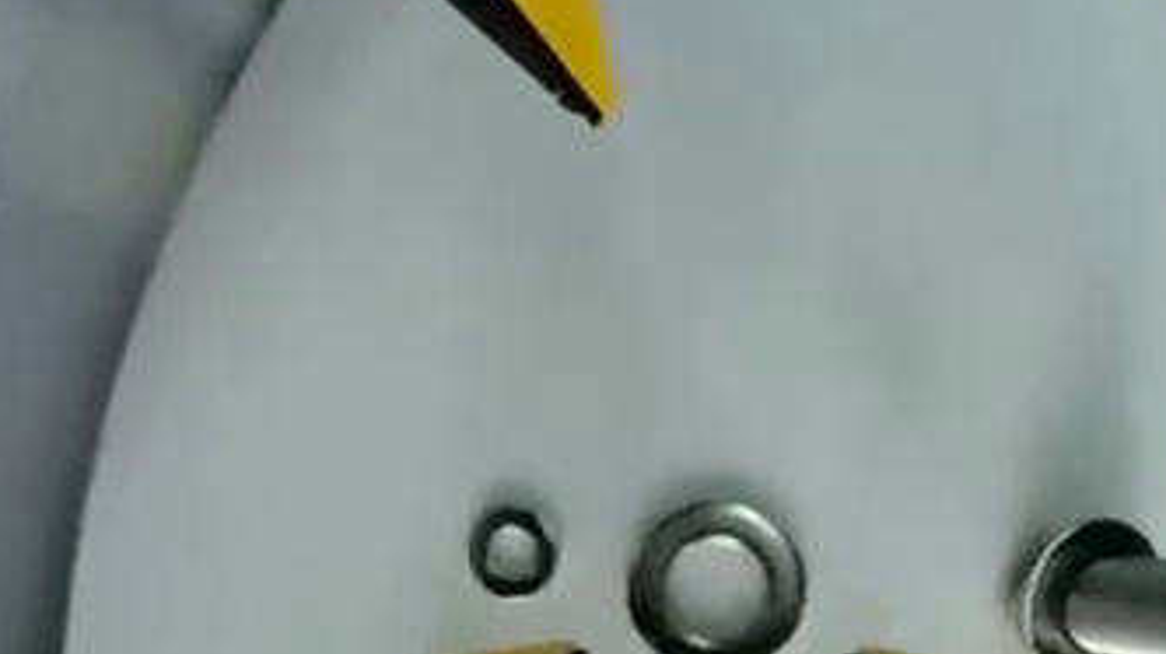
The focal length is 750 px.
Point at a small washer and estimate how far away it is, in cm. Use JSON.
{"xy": [730, 519], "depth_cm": 14.8}
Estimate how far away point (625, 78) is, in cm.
17.8
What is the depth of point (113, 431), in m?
0.158
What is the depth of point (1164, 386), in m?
0.153
